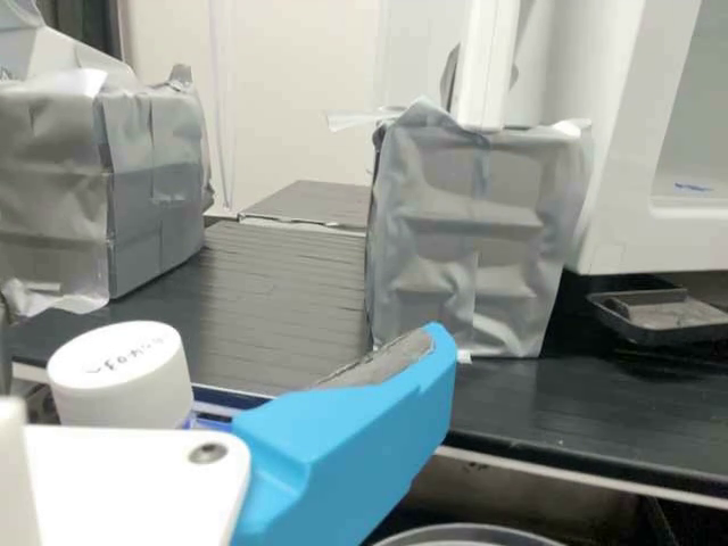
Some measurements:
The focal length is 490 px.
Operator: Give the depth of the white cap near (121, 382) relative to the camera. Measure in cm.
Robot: 14.6
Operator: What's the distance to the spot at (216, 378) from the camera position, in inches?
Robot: 8.7
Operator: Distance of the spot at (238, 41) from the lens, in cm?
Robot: 101.8
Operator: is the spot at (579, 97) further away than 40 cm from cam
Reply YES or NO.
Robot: NO.
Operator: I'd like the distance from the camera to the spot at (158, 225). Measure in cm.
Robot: 31.3
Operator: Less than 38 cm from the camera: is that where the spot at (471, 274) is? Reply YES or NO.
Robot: YES.
